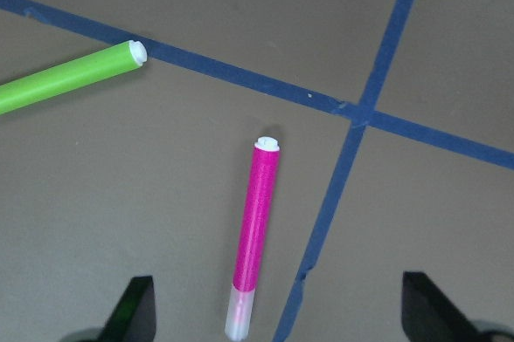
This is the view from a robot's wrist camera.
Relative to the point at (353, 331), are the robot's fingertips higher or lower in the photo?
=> higher
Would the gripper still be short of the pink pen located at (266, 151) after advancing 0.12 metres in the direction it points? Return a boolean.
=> false
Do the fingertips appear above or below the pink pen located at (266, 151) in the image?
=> below
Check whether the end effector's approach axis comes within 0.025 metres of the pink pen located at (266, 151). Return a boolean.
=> false
